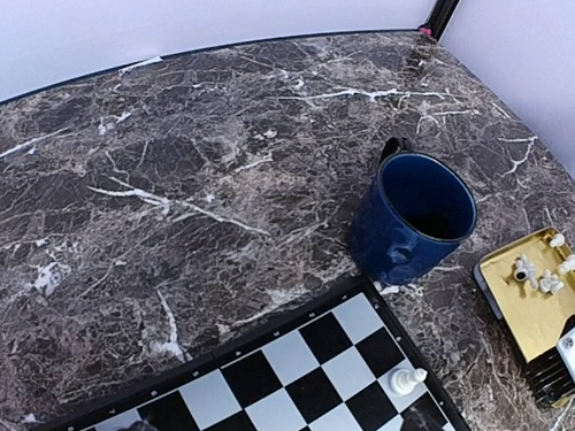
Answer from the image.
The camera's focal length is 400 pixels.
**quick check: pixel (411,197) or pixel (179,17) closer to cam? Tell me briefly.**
I'd say pixel (411,197).

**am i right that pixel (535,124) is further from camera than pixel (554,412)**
yes

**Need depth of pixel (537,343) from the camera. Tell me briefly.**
Close to 13 inches.

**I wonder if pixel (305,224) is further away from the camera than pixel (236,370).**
yes

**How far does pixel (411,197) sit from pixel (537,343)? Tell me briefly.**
I'd say 8 inches.

